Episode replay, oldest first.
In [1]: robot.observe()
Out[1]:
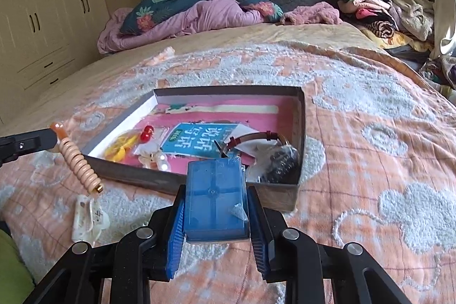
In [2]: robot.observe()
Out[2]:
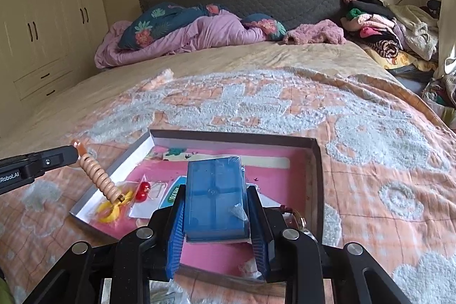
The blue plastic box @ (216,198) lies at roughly 0.10 metres from the camera.
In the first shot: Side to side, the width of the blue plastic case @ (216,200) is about 0.03 metres.
